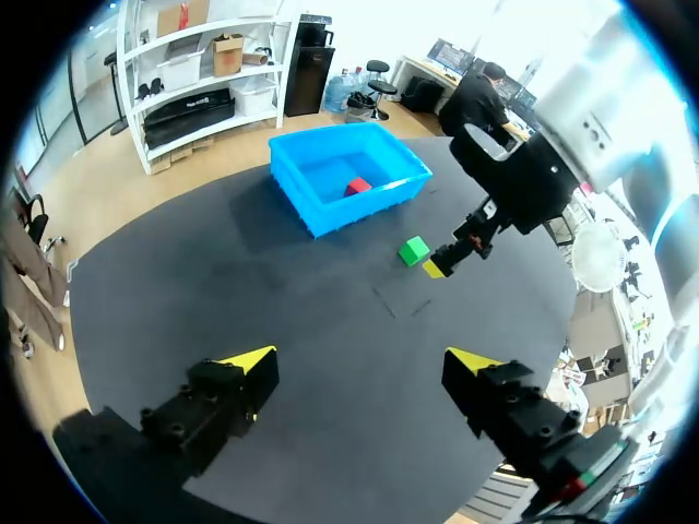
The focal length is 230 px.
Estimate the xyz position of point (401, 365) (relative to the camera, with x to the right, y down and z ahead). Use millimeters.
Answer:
(53, 125, 271)

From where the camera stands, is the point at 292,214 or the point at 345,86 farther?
the point at 345,86

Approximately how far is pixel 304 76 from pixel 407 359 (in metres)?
1.99

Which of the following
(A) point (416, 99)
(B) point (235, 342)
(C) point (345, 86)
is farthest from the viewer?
(A) point (416, 99)

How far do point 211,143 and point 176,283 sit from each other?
1.59m

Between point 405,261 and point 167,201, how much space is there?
1.346ft

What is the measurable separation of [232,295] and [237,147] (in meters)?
1.55

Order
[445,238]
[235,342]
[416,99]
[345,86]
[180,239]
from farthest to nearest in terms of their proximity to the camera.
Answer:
[416,99] > [345,86] > [445,238] > [180,239] > [235,342]

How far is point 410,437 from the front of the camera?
22.8 centimetres

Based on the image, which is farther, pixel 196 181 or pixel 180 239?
pixel 196 181

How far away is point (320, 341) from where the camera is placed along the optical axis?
25.8 cm

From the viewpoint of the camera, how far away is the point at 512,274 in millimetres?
419

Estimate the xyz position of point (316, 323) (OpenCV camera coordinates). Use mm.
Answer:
(-52, 68, 267)

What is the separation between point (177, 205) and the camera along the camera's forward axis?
27.6 cm

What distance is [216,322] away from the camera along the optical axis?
0.757ft

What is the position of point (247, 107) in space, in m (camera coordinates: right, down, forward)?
(-0.803, -1.140, 1.201)

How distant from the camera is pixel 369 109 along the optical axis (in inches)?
65.37

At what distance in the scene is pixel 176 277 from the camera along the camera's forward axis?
0.23 m

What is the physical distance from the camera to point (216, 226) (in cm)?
28.4

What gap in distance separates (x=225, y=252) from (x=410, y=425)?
330 mm

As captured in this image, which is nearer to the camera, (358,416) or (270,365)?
(270,365)

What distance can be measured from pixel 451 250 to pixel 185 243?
34.0 centimetres

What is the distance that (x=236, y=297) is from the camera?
0.25 m
